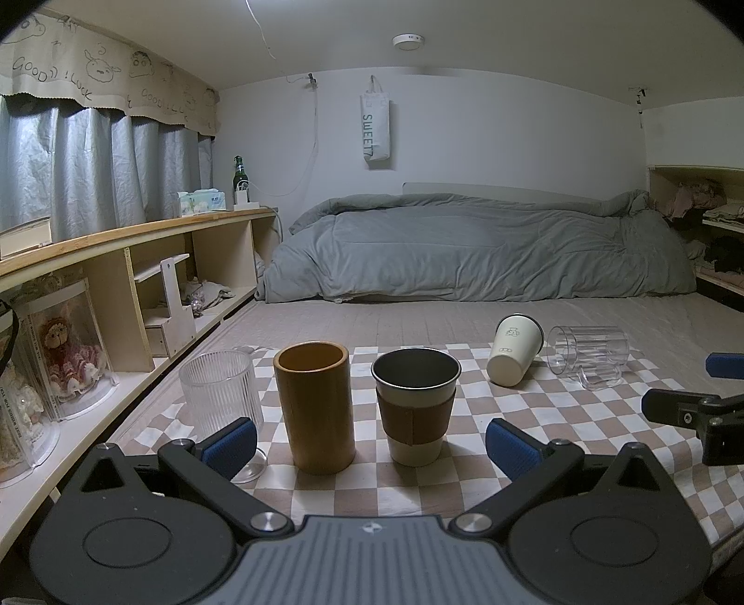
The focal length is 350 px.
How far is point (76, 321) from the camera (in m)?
0.47
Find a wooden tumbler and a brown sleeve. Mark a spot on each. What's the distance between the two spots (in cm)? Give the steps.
Wooden tumbler: pixel (316, 405), depth ≈ 30.1 cm
Brown sleeve: pixel (417, 423), depth ≈ 30.8 cm
Difference across the image ≈ 9.2 cm
Depth difference = 30.8 − 30.1 = 0.7 cm
Total distance = √(difference across the image² + depth difference²) = √(9.2² + 0.7²) = 9.2 cm
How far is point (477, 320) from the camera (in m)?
0.98
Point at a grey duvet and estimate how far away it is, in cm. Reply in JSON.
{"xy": [488, 251], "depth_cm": 115.1}
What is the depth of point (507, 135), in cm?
130.0
